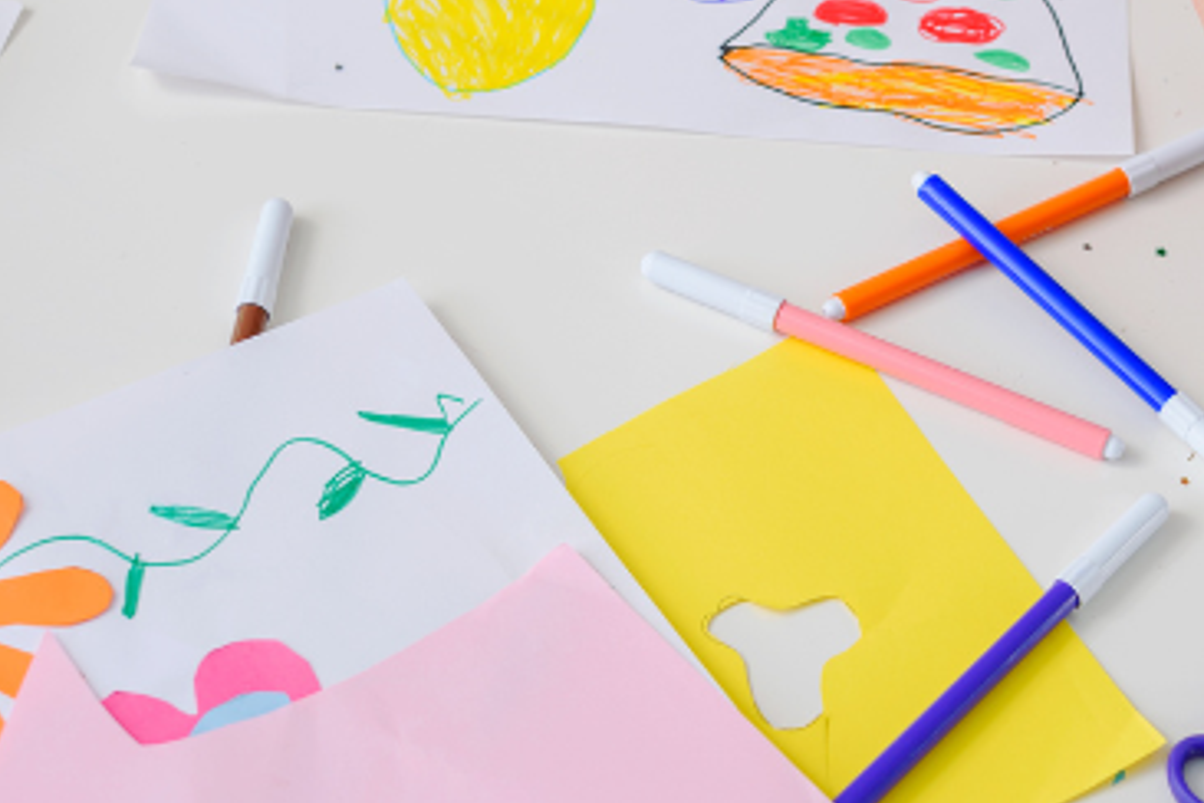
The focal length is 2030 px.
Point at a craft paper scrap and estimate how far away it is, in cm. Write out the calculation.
Location: (889, 557)
Edges: (662, 406), (1077, 798)
Apparent span = sqrt((1077 - 662)^2 + (798 - 406)^2) = 571 px
True span ≈ 14.6 cm
Depth = focal length * true span / apparent span = 2030 * 14.6 / 571 = 51.9 cm
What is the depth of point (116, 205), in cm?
58.9
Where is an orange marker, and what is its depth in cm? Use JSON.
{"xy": [1034, 218], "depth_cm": 59.7}
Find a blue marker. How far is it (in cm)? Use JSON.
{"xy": [1110, 347], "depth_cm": 56.3}
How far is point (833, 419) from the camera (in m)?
0.551
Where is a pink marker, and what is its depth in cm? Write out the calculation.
Location: (879, 353)
Edges: (646, 261), (1126, 455)
Apparent span = sqrt((1126 - 646)^2 + (455 - 261)^2) = 518 px
True span ≈ 14.2 cm
Depth = focal length * true span / apparent span = 2030 * 14.2 / 518 = 55.6 cm
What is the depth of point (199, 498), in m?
0.518
